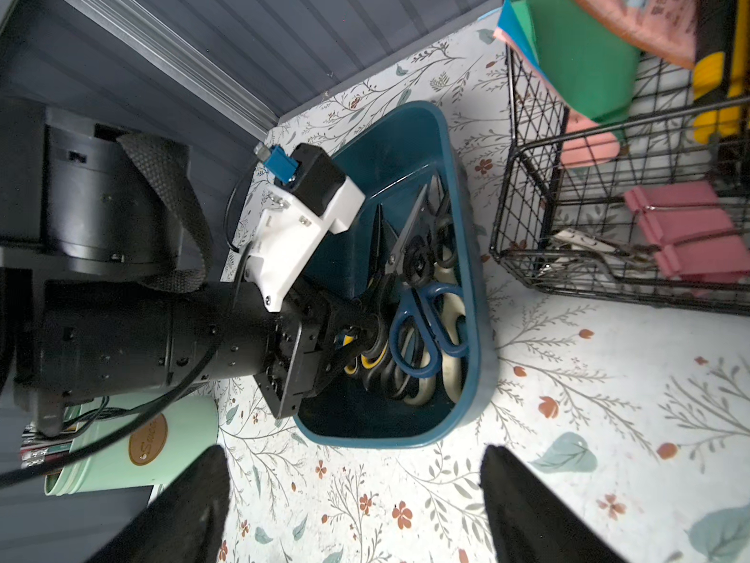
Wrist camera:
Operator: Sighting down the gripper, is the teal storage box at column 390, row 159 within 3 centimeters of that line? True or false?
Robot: False.
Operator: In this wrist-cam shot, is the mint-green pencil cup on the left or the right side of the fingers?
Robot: Left.
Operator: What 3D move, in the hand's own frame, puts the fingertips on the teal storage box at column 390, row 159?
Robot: Right by 2.7 centimeters, up by 4.8 centimeters, forward by 25.6 centimeters.
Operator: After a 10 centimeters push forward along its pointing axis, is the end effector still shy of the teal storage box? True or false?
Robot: True.
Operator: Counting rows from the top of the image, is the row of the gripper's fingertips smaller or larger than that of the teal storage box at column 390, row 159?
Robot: Larger.
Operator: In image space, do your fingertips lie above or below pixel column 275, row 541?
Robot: Above.
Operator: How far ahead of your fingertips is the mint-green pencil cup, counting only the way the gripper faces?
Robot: 18.9 centimeters.
